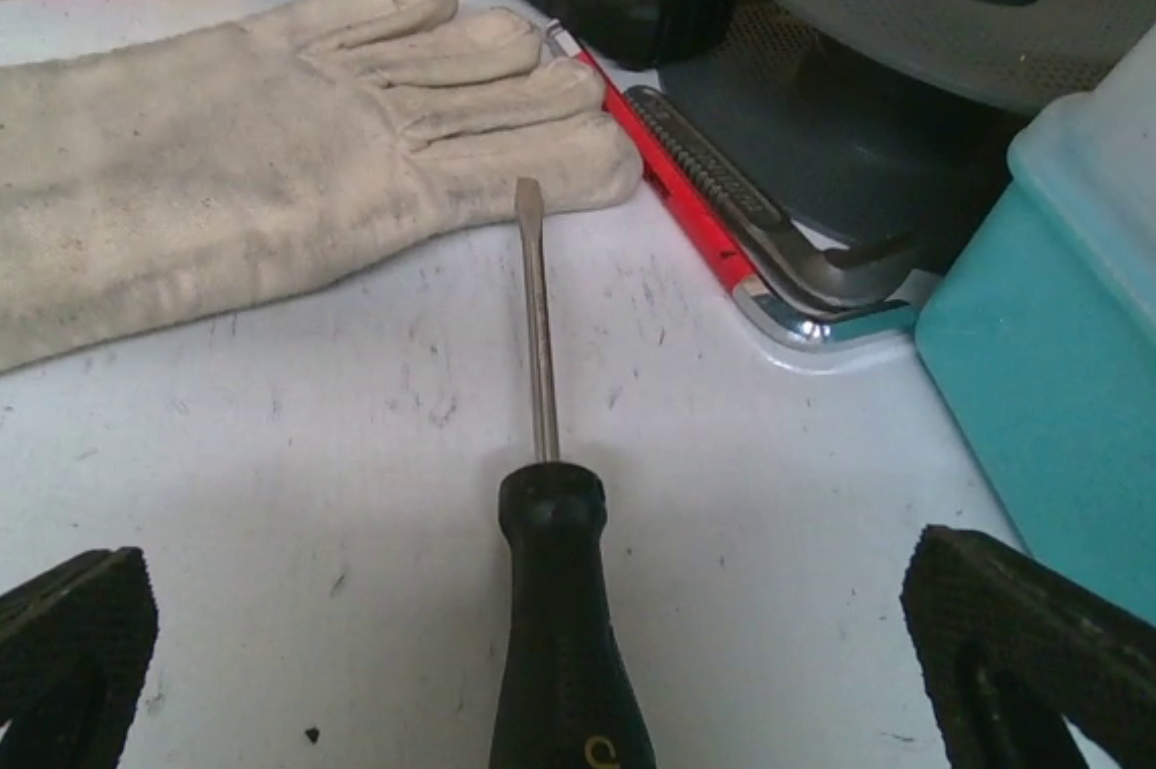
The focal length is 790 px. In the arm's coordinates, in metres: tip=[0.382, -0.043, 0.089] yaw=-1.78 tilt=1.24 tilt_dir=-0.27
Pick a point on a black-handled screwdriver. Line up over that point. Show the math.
Black-handled screwdriver: pixel (569, 737)
Where the gripper would land: (447, 754)
Gap right in the image ≈ 0.018 m
Gap up in the image ≈ -0.003 m
Image right, in the arm's axes = (cos(yaw), sin(yaw)) = (cos(-1.78), sin(-1.78)) = (-0.208, -0.978)
Image up, in the arm's axes = (-sin(yaw), cos(yaw)) = (0.978, -0.208)
Move = gap right × image right + gap up × image up = 0.018 × (-0.208, -0.978) + (-0.003) × (0.978, -0.208) = (-0.007, -0.017) m
New position = tip + move = (0.382, -0.043) + (-0.007, -0.017) = (0.375, -0.060) m
Distance to move = √((-0.007)² + (-0.017)²) = 0.018 m
Lined up before moving (within 0.02 m)? 0.018 < 0.02, so yes
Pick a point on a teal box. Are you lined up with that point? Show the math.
Teal box: pixel (1037, 336)
Where the gripper would land: (447, 754)
Gap right in the image ≈ 0.138 m
Gap up in the image ≈ 0.090 m
Image right, in the arm's axes = (cos(yaw), sin(yaw)) = (cos(-1.78), sin(-1.78)) = (-0.208, -0.978)
Image up, in the arm's axes = (-sin(yaw), cos(yaw)) = (0.978, -0.208)
Move = gap right × image right + gap up × image up = 0.138 × (-0.208, -0.978) + 0.090 × (0.978, -0.208) = (0.059, -0.154) m
New position = tip + move = (0.382, -0.043) + (0.059, -0.154) = (0.441, -0.197) m
Distance to move = √(0.059² + (-0.154)²) = 0.165 m
Lined up (within 0.02 m)? 0.165 ≥ 0.02, so no
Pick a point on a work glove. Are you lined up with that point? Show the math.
Work glove: pixel (223, 168)
Where the gripper would land: (447, 754)
Gap right in the image ≈ -0.075 m
Gap up in the image ≈ 0.138 m
Image right, in the arm's axes = (cos(yaw), sin(yaw)) = (cos(-1.78), sin(-1.78)) = (-0.208, -0.978)
Image up, in the arm's axes = (-sin(yaw), cos(yaw)) = (0.978, -0.208)
Move = gap right × image right + gap up × image up = -0.075 × (-0.208, -0.978) + 0.138 × (0.978, -0.208) = (0.151, 0.045) m
New position = tip + move = (0.382, -0.043) + (0.151, 0.045) = (0.533, 0.002) m
Distance to move = √(0.151² + 0.045²) = 0.158 m
Lined up (within 0.02 m)? 0.158 ≥ 0.02, so no
